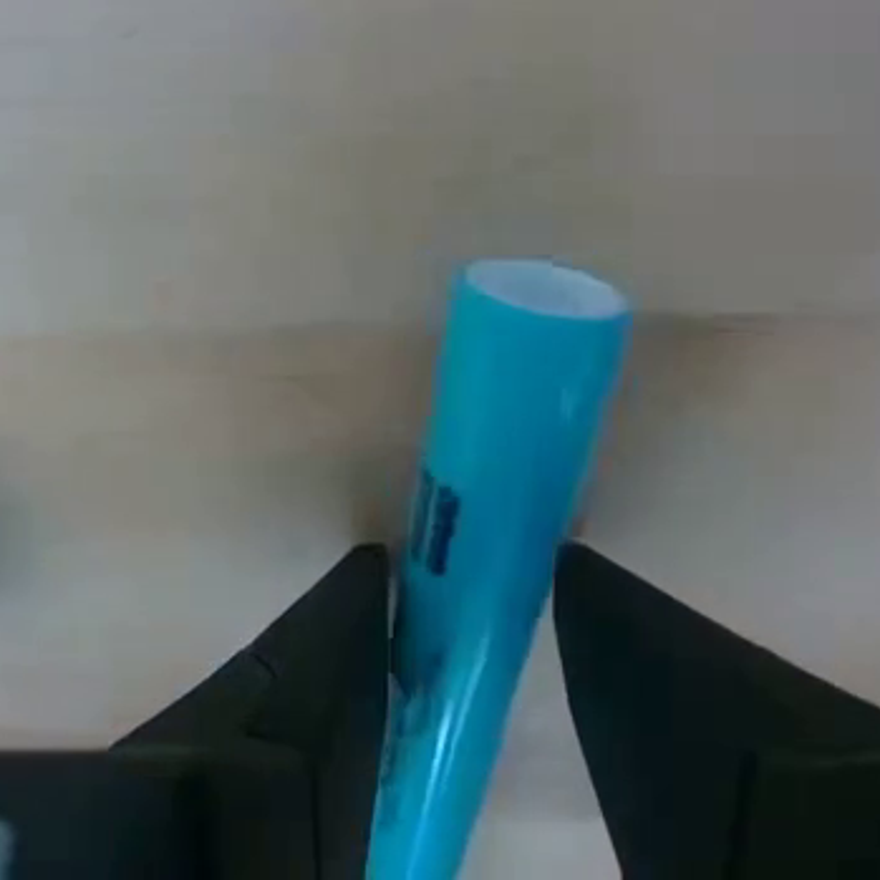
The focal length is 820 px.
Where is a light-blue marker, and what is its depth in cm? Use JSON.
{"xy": [538, 324], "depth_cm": 7.6}
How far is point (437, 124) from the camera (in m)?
0.081
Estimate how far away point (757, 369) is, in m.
0.092
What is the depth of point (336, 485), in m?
0.102
